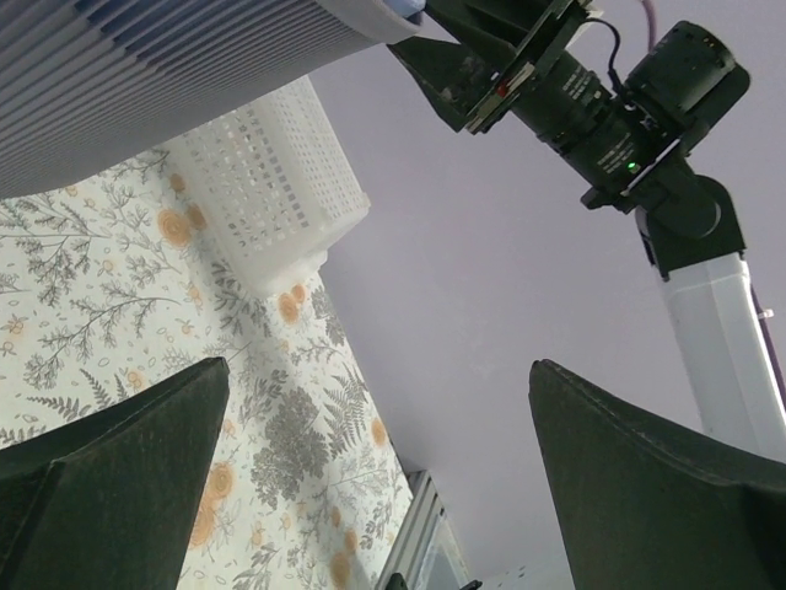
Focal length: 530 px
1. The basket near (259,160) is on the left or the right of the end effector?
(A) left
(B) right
A
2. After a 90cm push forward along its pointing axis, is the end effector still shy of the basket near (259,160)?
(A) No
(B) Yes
A
